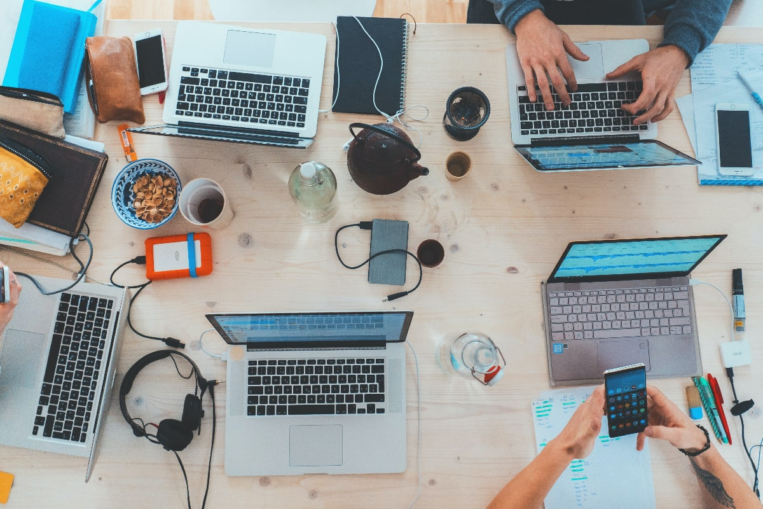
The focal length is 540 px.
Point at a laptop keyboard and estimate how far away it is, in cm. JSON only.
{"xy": [73, 367], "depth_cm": 103.6}
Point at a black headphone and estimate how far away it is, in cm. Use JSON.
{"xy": [167, 427], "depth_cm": 100.1}
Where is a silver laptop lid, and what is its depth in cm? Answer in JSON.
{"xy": [313, 328], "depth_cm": 99.1}
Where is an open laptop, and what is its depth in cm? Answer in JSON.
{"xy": [315, 392], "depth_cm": 106.0}
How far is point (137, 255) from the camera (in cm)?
112.2
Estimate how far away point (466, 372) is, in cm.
107.8
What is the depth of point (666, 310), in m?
1.102
